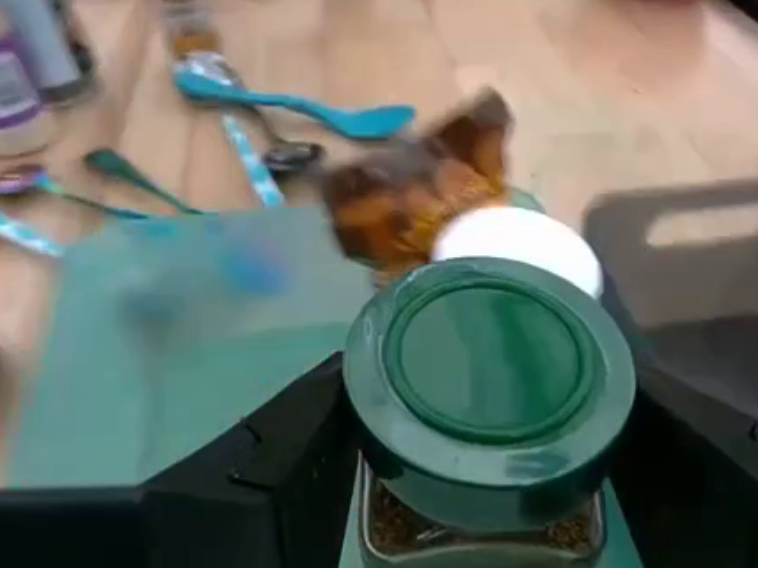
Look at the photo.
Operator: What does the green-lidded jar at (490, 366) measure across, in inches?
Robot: 1.6 inches
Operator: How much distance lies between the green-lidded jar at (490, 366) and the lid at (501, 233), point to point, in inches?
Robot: 3.3 inches
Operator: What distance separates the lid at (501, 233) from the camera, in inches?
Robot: 6.4 inches
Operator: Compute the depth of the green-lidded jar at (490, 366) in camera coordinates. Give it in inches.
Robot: 3.3 inches
